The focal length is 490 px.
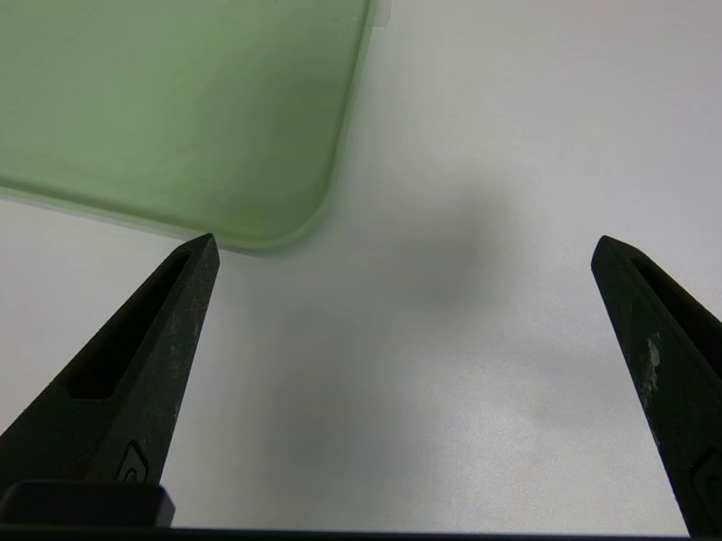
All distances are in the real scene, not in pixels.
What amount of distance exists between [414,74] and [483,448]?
16.7 centimetres

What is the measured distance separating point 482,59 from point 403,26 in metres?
0.04

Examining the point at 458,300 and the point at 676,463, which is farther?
the point at 458,300

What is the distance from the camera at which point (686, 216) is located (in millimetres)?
204

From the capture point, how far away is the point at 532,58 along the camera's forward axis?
213mm

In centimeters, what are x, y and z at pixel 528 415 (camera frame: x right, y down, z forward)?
(7.2, 6.2, 20.8)

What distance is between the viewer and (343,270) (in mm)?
218

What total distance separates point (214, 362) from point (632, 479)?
18.7 centimetres

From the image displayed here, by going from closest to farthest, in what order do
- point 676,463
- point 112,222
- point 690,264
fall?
1. point 676,463
2. point 690,264
3. point 112,222

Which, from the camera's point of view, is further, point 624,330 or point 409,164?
point 409,164

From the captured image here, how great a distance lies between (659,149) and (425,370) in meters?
0.14

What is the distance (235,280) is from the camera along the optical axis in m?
0.22

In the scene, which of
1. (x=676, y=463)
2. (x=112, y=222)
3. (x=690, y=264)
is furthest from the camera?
(x=112, y=222)

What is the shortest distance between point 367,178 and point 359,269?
41 mm

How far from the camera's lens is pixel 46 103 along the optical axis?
0.761ft

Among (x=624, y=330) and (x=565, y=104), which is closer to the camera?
(x=624, y=330)

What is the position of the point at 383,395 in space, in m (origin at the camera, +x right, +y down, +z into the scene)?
(0.010, 0.055, 0.214)

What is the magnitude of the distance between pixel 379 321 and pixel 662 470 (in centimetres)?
13.4

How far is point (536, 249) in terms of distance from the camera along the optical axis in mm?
210

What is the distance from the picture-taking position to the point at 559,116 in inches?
8.31

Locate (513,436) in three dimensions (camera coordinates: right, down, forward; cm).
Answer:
(6.5, 7.1, 20.8)

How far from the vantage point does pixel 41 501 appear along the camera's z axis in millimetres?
54

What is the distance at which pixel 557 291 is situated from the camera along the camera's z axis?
0.21 meters
